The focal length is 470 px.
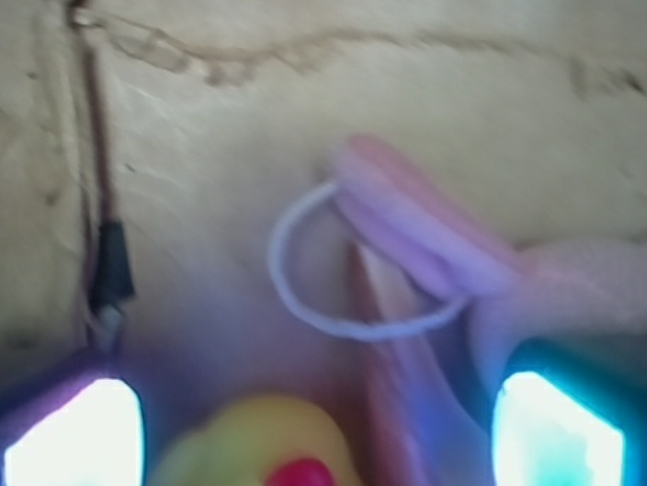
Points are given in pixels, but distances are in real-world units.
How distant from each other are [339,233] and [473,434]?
40 mm

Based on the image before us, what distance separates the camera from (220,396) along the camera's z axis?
7.9 cm

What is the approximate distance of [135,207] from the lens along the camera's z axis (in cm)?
7.3

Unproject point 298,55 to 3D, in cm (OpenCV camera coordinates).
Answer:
(-0.4, -2.9, 7.0)

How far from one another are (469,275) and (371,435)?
32 millimetres

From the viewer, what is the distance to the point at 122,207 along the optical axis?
0.07 m

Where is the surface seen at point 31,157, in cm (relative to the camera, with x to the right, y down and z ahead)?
(-4.6, -1.3, 6.9)

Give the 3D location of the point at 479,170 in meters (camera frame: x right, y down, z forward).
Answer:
(0.025, -0.011, 0.074)

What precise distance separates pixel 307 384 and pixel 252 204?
0.03 meters

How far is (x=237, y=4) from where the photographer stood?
69mm

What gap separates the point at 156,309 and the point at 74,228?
0.060ft

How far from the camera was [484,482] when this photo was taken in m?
0.08

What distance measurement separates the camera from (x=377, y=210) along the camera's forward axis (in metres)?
0.07

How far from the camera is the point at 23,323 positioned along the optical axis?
0.240ft

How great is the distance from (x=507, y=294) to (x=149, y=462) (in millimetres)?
66

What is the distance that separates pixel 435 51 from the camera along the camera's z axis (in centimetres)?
7.1

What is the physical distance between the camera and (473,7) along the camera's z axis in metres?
0.07

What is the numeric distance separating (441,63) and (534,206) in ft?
0.09
